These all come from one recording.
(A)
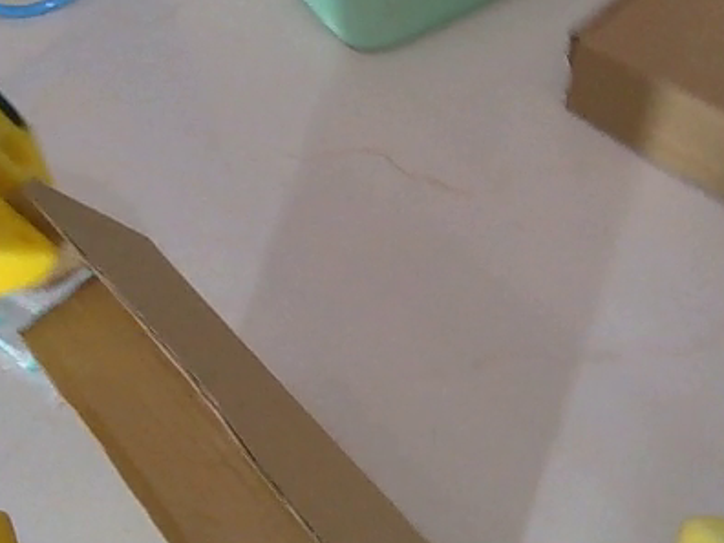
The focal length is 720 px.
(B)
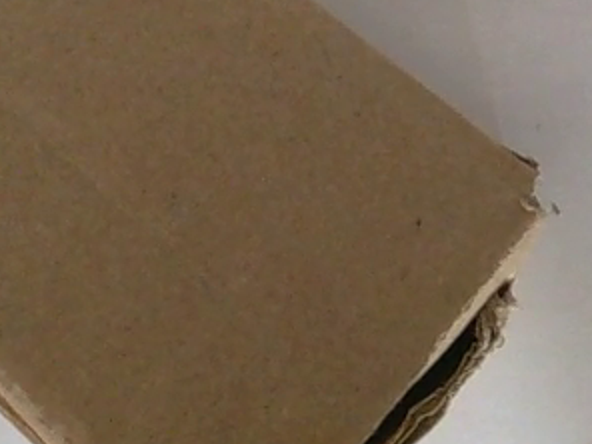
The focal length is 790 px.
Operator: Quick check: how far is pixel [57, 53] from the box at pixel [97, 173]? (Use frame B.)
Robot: 1.4 cm
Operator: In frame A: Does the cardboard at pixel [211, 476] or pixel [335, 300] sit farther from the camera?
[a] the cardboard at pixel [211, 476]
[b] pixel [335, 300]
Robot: b
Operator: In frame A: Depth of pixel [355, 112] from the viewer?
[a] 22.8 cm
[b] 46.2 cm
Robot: b
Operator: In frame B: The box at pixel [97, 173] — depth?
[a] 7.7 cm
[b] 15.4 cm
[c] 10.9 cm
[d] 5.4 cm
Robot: a
